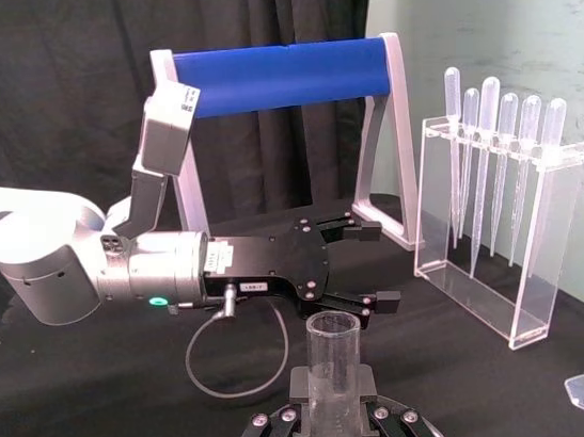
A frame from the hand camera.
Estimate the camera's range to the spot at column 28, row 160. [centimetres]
About 107.8 centimetres.

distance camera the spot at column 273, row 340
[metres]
About 0.427 metres.

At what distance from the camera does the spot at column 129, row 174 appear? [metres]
About 1.129 metres.

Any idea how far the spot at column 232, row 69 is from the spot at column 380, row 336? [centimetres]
About 32.7 centimetres.

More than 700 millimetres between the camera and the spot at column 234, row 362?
No.

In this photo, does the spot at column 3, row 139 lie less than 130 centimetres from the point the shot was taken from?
Yes.

